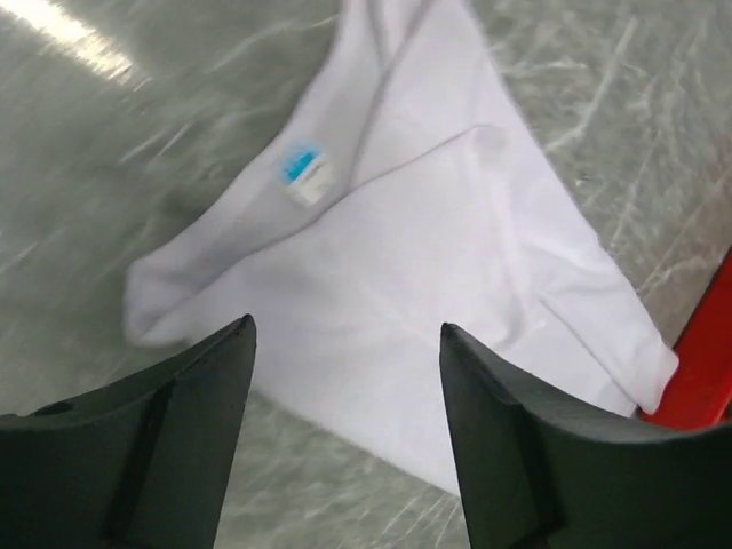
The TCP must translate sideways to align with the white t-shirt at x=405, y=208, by 2.9 cm to the right.
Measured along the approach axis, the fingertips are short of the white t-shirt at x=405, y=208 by 12.6 cm.
